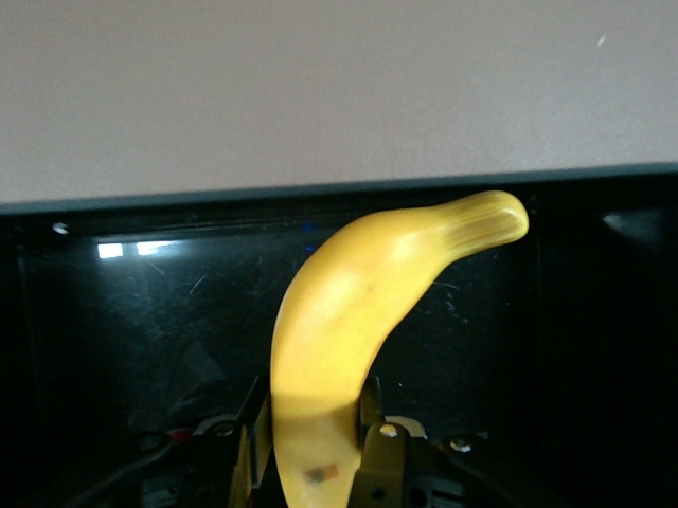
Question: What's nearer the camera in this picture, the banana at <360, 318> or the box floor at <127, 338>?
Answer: The banana.

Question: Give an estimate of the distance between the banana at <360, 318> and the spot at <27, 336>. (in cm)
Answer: 20.8cm.

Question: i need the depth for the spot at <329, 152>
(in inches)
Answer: 9.1in.

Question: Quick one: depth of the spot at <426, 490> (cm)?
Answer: 10.7cm.

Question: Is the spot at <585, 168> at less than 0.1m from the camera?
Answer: No.

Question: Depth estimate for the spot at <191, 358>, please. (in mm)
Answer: 235mm.

